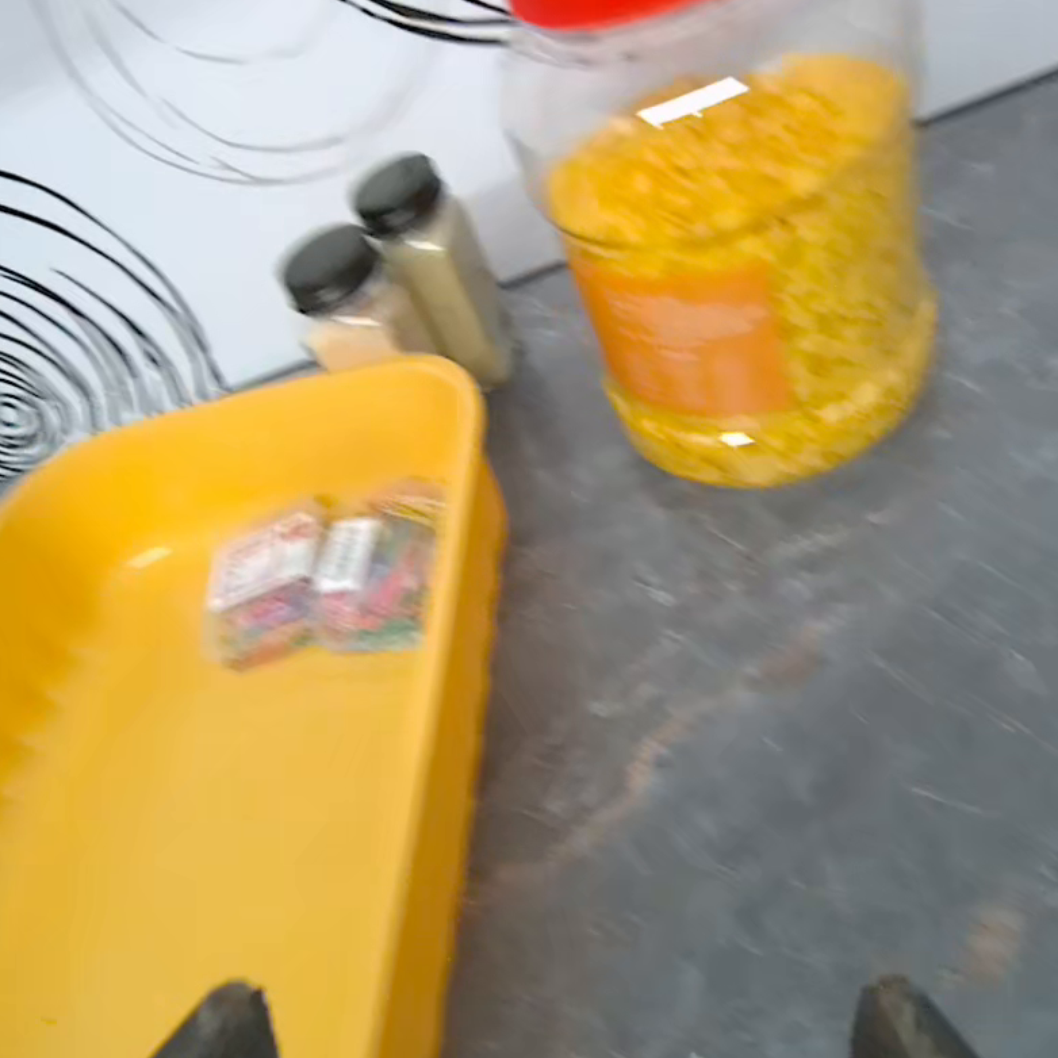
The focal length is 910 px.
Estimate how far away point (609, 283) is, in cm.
31.3
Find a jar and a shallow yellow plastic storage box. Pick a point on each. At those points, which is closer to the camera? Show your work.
Jar: at (717, 30), depth ≈ 25.4 cm
Shallow yellow plastic storage box: at (104, 825), depth ≈ 36.8 cm
Comparison: 25.4 < 36.8
Answer: jar
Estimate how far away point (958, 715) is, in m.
0.284
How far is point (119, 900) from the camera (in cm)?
34.3
